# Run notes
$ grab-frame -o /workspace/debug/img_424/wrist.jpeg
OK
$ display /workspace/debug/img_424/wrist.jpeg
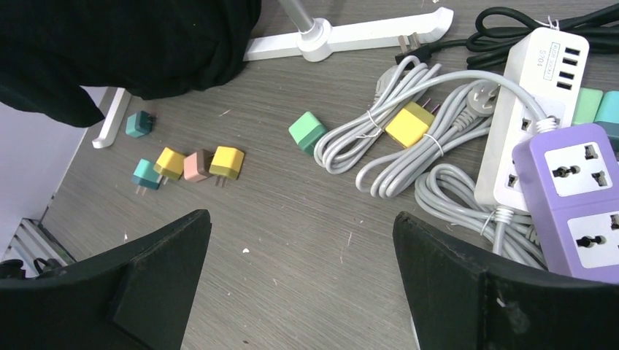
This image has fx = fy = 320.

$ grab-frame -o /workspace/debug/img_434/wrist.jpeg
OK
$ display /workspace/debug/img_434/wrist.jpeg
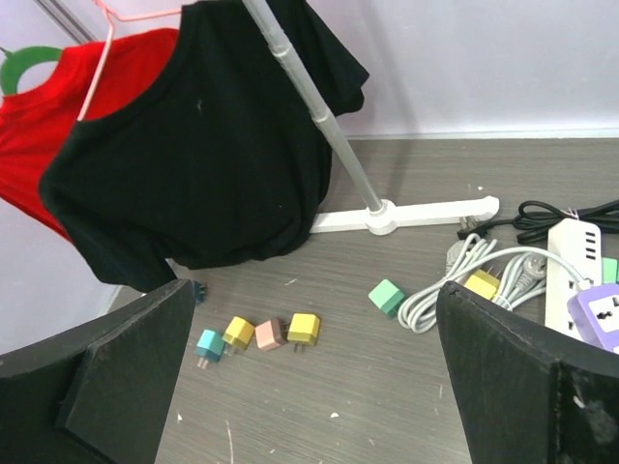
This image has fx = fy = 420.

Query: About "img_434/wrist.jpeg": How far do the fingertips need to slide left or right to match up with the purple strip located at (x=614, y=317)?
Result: Something like 31.3 centimetres right.
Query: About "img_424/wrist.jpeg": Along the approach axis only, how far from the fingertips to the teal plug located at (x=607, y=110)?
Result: Close to 13.5 centimetres.
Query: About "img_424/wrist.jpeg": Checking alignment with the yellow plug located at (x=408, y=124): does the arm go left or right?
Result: Going by the photo, right.
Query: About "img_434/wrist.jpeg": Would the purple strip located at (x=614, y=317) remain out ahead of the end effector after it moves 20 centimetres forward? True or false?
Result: False
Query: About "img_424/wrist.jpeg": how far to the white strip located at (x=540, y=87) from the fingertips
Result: I'd put it at 24.9 centimetres.
